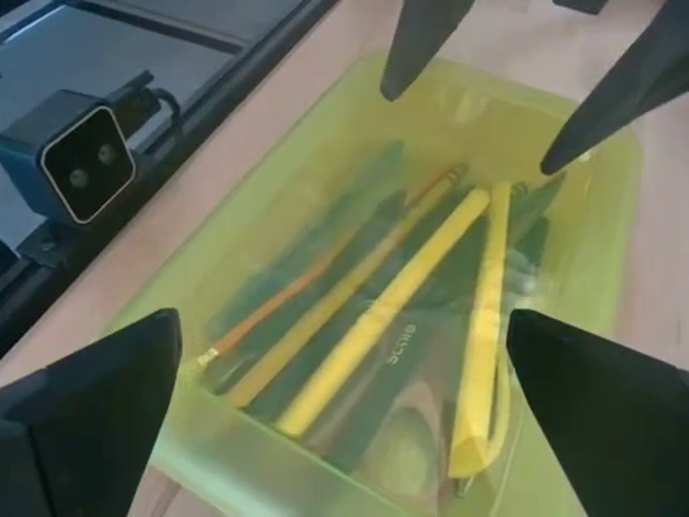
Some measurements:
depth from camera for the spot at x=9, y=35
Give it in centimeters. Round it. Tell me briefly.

The spot at x=9, y=35 is at a depth of 157 centimeters.

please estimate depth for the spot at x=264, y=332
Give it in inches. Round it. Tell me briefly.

The spot at x=264, y=332 appears at a camera distance of 8 inches.

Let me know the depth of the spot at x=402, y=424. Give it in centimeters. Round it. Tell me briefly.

The estimated depth of the spot at x=402, y=424 from the camera is 17 centimeters.

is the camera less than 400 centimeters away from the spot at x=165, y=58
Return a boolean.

True

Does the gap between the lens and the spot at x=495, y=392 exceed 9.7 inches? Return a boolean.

False

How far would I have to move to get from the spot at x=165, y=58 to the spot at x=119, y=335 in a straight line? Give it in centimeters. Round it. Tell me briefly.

Straight-line distance, the spot at x=165, y=58 to the spot at x=119, y=335: 172 centimeters.

